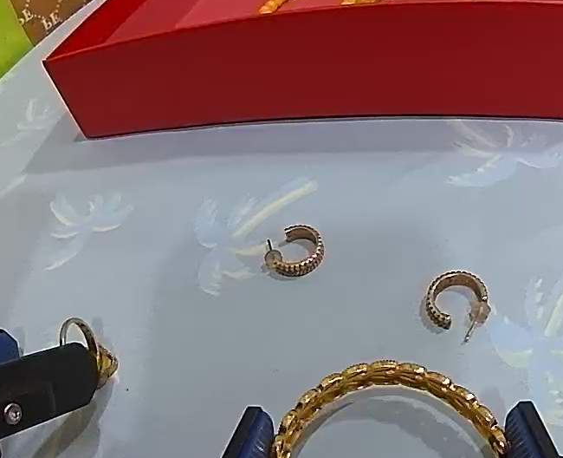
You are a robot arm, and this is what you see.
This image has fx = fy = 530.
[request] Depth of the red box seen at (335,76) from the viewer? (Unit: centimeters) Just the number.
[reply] 19.8
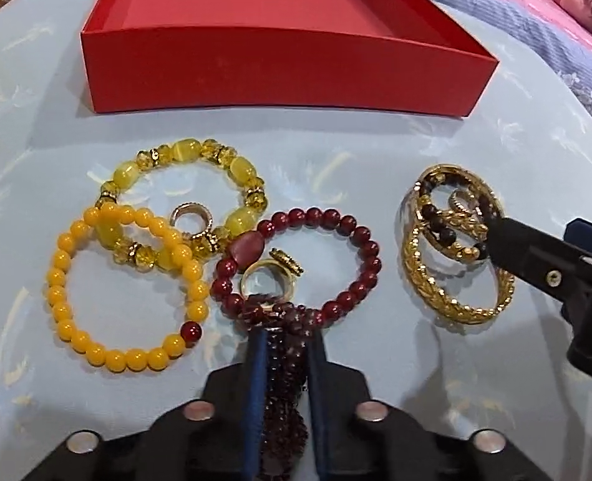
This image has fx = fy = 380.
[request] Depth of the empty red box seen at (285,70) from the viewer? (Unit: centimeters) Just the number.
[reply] 18.3
